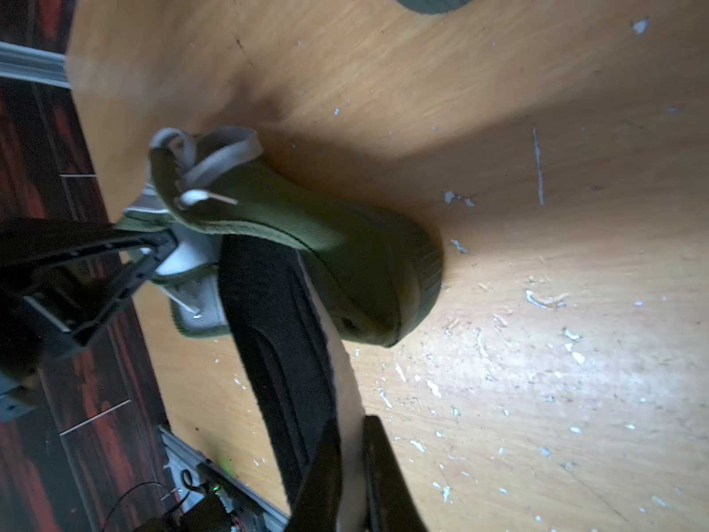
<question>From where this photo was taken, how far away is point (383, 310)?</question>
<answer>14.7 cm</answer>
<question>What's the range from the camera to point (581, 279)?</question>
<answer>13.4 cm</answer>
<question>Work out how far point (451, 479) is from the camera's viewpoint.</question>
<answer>20.0 cm</answer>
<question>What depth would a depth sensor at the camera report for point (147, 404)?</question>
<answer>65.6 cm</answer>
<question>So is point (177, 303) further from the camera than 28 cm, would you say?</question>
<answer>no</answer>
